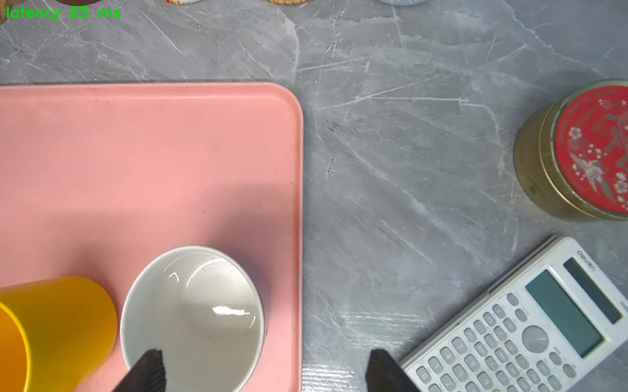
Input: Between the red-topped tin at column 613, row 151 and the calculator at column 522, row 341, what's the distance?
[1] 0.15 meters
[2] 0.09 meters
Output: 1
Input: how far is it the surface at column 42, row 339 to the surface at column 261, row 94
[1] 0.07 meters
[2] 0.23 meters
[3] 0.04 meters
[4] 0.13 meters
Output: 2
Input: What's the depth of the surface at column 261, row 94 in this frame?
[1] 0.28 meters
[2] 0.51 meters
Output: 1
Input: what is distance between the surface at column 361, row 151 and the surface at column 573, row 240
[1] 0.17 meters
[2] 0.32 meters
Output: 1
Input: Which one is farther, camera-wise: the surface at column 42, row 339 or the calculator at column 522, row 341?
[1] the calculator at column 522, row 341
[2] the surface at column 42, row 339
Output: 1
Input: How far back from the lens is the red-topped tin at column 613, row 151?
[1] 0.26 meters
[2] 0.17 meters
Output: 1
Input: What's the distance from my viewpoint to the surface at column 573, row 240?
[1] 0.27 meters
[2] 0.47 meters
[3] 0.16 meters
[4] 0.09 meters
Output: 1
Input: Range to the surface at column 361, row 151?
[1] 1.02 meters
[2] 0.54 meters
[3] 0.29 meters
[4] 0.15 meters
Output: 3
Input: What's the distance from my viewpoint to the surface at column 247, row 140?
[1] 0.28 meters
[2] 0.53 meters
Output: 1
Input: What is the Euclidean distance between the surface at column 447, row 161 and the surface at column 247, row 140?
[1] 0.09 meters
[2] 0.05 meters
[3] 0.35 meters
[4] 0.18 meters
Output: 4
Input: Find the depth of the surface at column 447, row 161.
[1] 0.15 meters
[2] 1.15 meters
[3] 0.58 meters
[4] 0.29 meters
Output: 4
